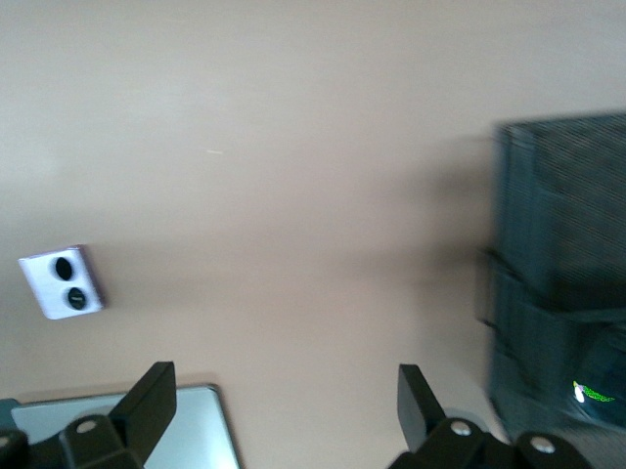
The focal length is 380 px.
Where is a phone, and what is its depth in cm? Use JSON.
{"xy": [61, 281], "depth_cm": 46.8}
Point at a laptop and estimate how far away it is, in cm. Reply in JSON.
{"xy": [199, 430], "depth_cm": 51.5}
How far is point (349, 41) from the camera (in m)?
0.38
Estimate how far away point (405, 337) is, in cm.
45.8
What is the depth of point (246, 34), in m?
0.38
